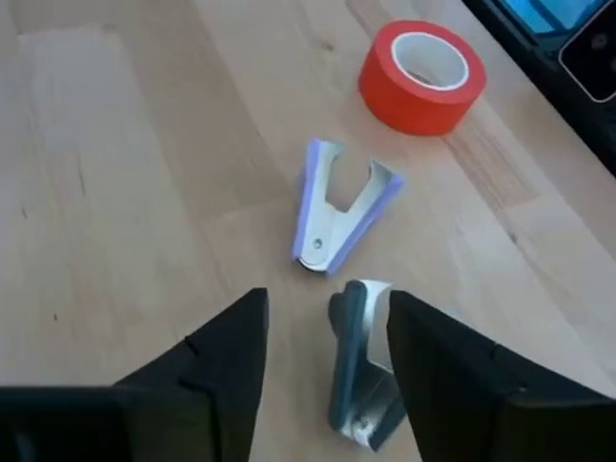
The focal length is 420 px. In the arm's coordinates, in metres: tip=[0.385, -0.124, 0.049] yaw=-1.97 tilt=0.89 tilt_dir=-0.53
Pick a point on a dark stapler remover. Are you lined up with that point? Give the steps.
Dark stapler remover: pixel (361, 366)
Where the gripper would land if it went straight down: (290, 360)
Gap right in the picture ≈ 0.018 m
Gap up in the picture ≈ -0.007 m
Picture right, in the arm's axes = (cos(yaw), sin(yaw)) = (cos(-1.97), sin(-1.97)) = (-0.389, -0.921)
Picture up, in the arm's axes = (-sin(yaw), cos(yaw)) = (0.921, -0.389)
Move = gap right × picture right + gap up × picture up = 0.018 × (-0.389, -0.921) + (-0.007) × (0.921, -0.389) = (-0.013, -0.014) m
New position = tip + move = (0.385, -0.124) + (-0.013, -0.014) = (0.372, -0.138) m
Distance to move = √((-0.013)² + (-0.014)²) = 0.019 m
Lined up (within 0.02 m)? 0.019 < 0.02, so yes
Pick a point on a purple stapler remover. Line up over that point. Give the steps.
Purple stapler remover: pixel (331, 211)
Where the gripper would land if it went straight down: (290, 360)
Gap right in the picture ≈ 0.015 m
Gap up in the picture ≈ 0.059 m
Picture right, in the arm's axes = (cos(yaw), sin(yaw)) = (cos(-1.97), sin(-1.97)) = (-0.389, -0.921)
Picture up, in the arm's axes = (-sin(yaw), cos(yaw)) = (0.921, -0.389)
Move = gap right × picture right + gap up × picture up = 0.015 × (-0.389, -0.921) + 0.059 × (0.921, -0.389) = (0.049, -0.037) m
New position = tip + move = (0.385, -0.124) + (0.049, -0.037) = (0.434, -0.161) m
Distance to move = √(0.049² + (-0.037)²) = 0.061 m
Lined up before moving (within 0.02 m)? 0.061 ≥ 0.02, so no
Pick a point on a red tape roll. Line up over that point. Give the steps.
Red tape roll: pixel (422, 78)
Where the gripper would land if it went straight down: (290, 360)
Gap right in the picture ≈ 0.069 m
Gap up in the picture ≈ 0.147 m
Picture right, in the arm's axes = (cos(yaw), sin(yaw)) = (cos(-1.97), sin(-1.97)) = (-0.389, -0.921)
Picture up, in the arm's axes = (-sin(yaw), cos(yaw)) = (0.921, -0.389)
Move = gap right × picture right + gap up × picture up = 0.069 × (-0.389, -0.921) + 0.147 × (0.921, -0.389) = (0.109, -0.121) m
New position = tip + move = (0.385, -0.124) + (0.109, -0.121) = (0.494, -0.245) m
Distance to move = √(0.109² + (-0.121)²) = 0.163 m
Lined up before moving (within 0.02 m)? 0.163 ≥ 0.02, so no
